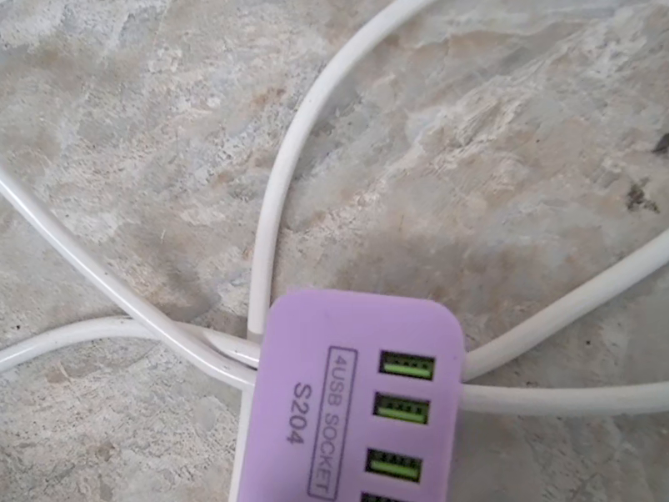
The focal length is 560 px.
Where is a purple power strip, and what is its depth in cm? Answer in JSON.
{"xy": [346, 464], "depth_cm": 13.1}
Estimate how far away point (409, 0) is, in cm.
18.1
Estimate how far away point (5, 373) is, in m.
0.216
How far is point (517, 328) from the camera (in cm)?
16.3
